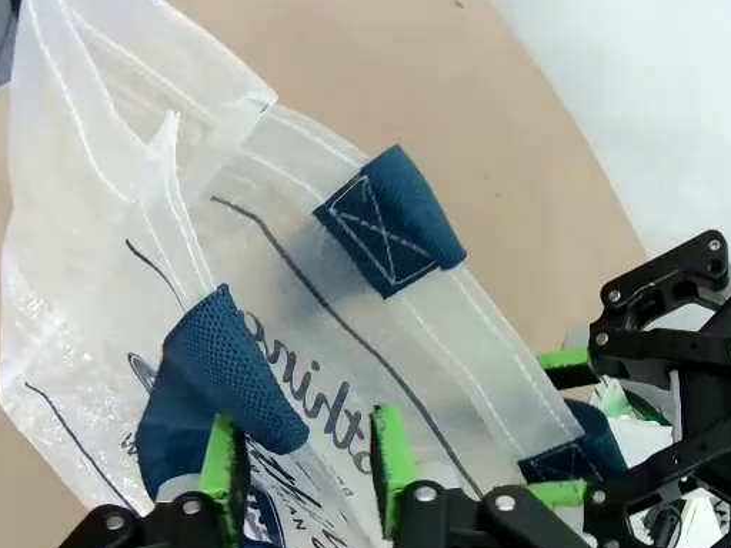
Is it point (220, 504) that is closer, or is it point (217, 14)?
point (220, 504)

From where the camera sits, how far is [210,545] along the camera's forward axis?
0.088m

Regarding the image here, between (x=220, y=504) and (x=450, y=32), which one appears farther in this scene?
(x=450, y=32)

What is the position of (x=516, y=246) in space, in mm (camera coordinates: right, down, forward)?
(164, -32, 545)

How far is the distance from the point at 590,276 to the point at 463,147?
23.2 centimetres

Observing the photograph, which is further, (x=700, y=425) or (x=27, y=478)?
(x=27, y=478)

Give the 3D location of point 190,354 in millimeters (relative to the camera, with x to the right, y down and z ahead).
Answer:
(-45, 20, 126)

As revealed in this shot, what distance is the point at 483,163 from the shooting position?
547mm

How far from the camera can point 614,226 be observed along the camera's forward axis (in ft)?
2.159

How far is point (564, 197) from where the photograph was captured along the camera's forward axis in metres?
0.610

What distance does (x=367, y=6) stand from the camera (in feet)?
1.700

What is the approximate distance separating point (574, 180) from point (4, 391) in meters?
0.651

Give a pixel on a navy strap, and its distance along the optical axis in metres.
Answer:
(219, 373), 0.126 metres

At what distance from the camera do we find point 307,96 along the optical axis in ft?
1.488

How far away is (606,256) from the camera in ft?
2.073

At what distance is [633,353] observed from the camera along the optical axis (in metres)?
0.179

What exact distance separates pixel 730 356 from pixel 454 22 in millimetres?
550

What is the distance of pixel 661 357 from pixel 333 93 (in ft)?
1.266
